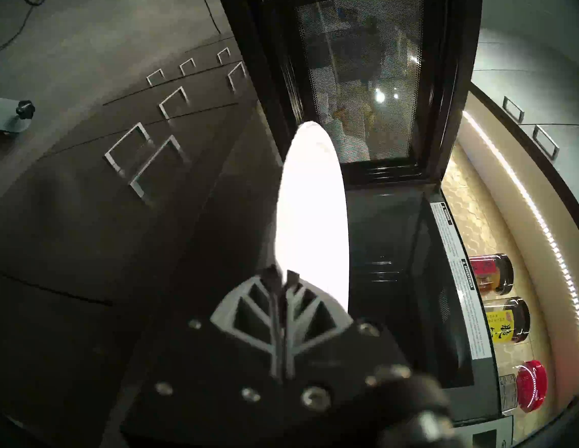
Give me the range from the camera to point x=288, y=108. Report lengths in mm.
About 351 mm.
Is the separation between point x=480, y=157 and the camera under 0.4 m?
No.
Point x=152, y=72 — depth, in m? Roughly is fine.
About 1.15 m.
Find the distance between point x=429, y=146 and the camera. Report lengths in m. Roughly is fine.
About 0.40 m.
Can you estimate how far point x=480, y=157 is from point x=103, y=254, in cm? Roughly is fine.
About 118 cm.
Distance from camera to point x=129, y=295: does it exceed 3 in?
Yes.
